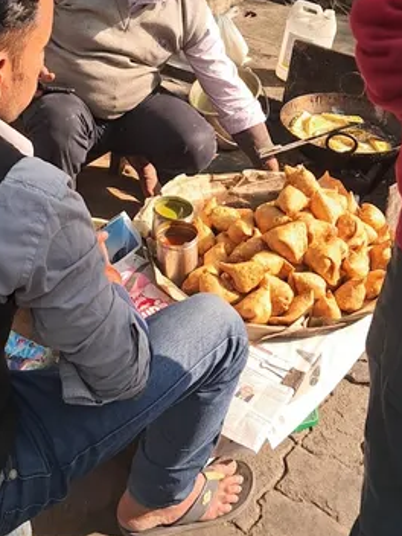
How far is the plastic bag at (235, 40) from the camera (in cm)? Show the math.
Opposite edges: (227, 11), (242, 66)
Actual size ≈ 38.6 cm
Size in the image = √((242 − 227)² + (66 − 11)²) = 57 px
Focal length ≈ 700 px
Depth = focal length × actual size / size in the image = 700 × 38.6 / 57 = 474.0 cm
